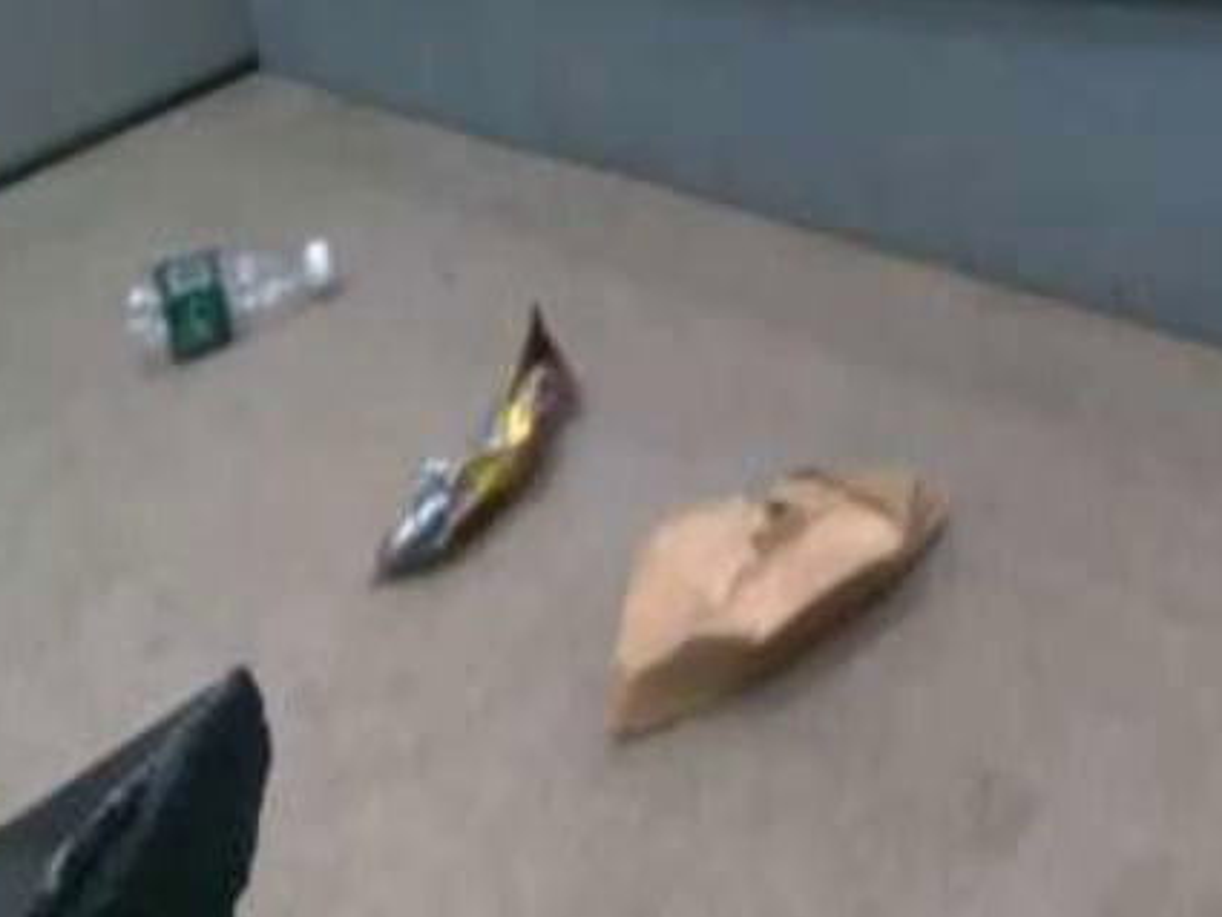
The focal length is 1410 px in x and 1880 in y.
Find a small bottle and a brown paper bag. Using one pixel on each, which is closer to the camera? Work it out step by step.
Small bottle: pixel (199, 297), depth ≈ 108.9 cm
Brown paper bag: pixel (737, 584), depth ≈ 68.7 cm
Compare the depths: 68.7 < 108.9
Closer: brown paper bag
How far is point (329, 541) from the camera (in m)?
0.873
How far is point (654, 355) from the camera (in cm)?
98.6
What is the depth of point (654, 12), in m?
1.133
